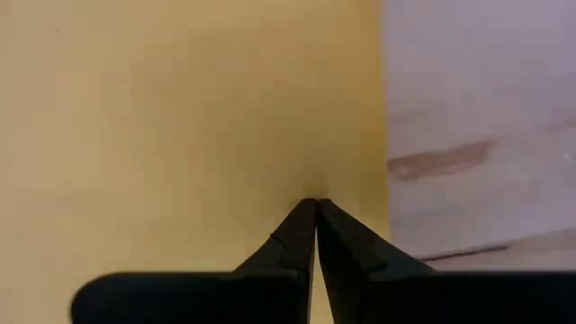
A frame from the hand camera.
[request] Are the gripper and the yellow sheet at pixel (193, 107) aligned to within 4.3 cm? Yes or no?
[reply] no
